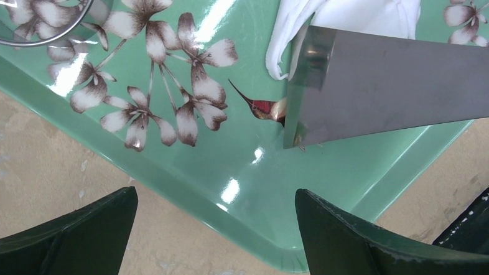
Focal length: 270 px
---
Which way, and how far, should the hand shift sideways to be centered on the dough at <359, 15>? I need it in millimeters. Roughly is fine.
Measured sideways from the fingers, the position of the dough at <359, 15> is 94 millimeters right.
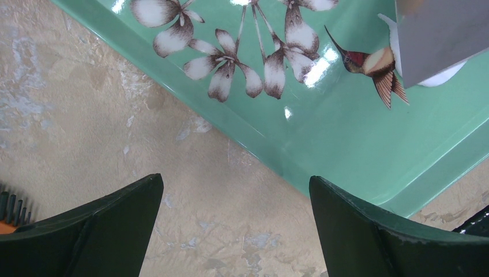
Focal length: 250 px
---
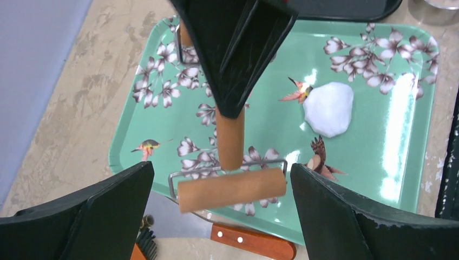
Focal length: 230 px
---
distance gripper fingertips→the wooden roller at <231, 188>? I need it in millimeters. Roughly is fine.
Right now, the wooden roller at <231, 188> is 70 millimeters from the gripper tips.
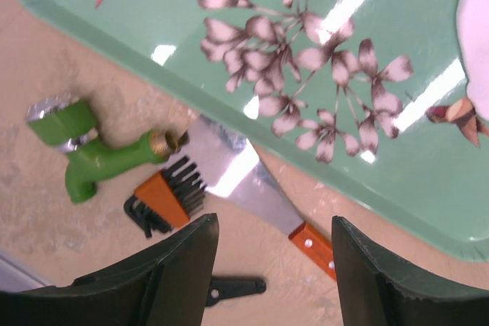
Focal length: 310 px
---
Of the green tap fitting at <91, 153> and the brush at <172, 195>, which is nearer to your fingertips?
Among the green tap fitting at <91, 153> and the brush at <172, 195>, the end effector's fingertips are closer to the brush.
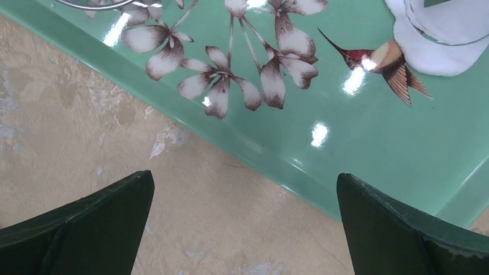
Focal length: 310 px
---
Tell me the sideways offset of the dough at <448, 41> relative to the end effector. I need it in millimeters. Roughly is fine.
Taken left-right from the claw, the dough at <448, 41> is located 122 millimeters right.
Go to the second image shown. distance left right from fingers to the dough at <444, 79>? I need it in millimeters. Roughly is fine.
In the left-right direction, the dough at <444, 79> is displaced from the claw by 149 millimeters right.
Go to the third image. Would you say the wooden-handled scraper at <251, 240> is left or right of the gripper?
With respect to the fingers, the wooden-handled scraper at <251, 240> is located on the right.
